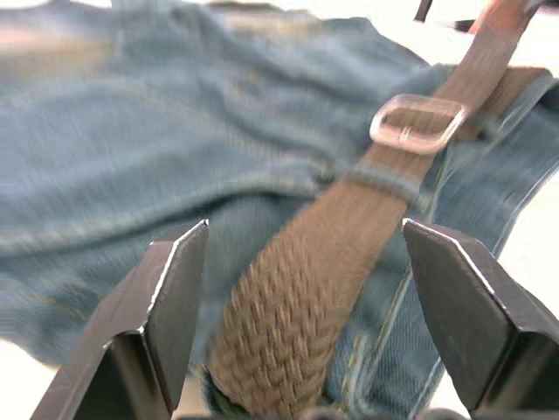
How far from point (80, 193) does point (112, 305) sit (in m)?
0.10

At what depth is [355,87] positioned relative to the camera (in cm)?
26.5

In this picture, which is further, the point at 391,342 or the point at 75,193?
the point at 75,193

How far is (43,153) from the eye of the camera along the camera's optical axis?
6.61 inches

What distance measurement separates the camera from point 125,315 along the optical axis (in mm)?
62

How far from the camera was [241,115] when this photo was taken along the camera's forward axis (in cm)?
21.7

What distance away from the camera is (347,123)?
0.723 ft

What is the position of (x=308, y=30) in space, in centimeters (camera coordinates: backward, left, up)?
(-38.1, -3.2, 20.0)

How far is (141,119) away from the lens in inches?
8.01

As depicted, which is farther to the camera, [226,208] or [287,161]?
[287,161]

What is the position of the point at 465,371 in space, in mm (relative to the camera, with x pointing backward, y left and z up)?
(-72, -39, -34)

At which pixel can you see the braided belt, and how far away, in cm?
(323,290), 10.5 cm

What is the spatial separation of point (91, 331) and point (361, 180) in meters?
0.12

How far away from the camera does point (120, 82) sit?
234 mm

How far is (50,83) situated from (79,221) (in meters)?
0.14

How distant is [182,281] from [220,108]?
0.550ft

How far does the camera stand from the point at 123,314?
0.205 ft

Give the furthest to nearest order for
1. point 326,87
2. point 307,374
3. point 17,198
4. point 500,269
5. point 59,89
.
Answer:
point 326,87, point 59,89, point 17,198, point 307,374, point 500,269
